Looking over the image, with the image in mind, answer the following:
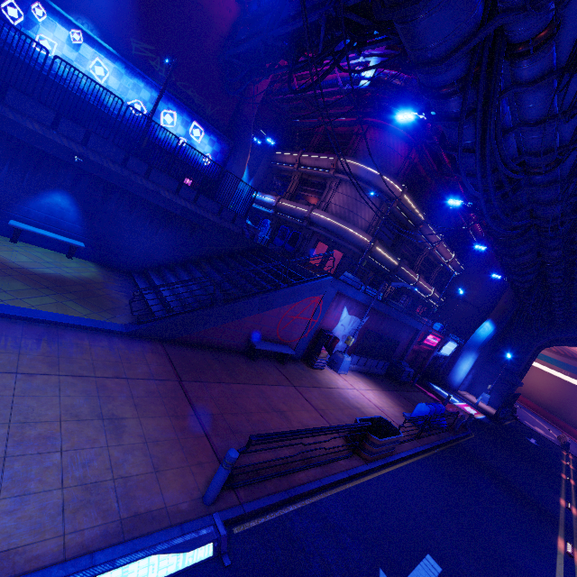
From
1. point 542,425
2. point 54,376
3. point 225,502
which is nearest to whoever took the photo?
point 225,502

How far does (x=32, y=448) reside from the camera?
15.2ft

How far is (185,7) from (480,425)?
34.9 meters

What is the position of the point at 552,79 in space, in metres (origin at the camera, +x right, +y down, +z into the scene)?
(6.37, -5.04, 6.97)

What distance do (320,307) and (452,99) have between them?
940 cm

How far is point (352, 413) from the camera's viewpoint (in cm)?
1207

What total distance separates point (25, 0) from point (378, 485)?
24.8 metres

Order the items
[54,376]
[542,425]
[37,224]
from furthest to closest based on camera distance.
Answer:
[542,425] → [37,224] → [54,376]

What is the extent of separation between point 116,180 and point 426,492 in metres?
17.0

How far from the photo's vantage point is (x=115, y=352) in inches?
318

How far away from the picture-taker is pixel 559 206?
40.0 feet

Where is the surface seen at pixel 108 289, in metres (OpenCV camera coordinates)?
(-7.16, 0.05, 11.48)

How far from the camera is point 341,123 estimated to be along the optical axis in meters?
25.1

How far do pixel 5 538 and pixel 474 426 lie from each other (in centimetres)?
2531

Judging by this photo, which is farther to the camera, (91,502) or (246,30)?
(246,30)

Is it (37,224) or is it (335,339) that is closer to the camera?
(37,224)

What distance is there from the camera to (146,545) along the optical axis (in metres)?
4.16

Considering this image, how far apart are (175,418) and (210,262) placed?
431 inches

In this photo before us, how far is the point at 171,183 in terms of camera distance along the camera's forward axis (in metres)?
14.2

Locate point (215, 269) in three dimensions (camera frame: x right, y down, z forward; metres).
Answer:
(-3.98, -1.06, 15.80)

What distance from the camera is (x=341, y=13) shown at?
13.3 feet

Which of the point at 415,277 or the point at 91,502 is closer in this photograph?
the point at 91,502

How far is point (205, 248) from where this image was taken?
16.5m
